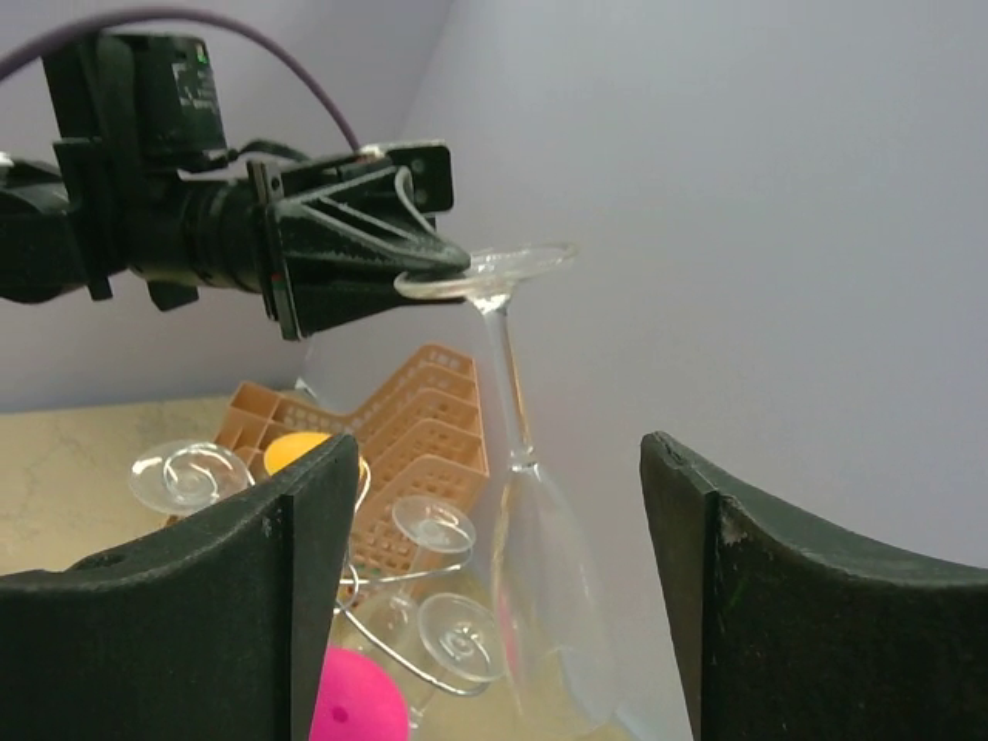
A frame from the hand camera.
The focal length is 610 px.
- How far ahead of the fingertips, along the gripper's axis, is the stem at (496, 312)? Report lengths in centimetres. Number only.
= 7.5
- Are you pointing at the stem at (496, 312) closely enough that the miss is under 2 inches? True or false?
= True
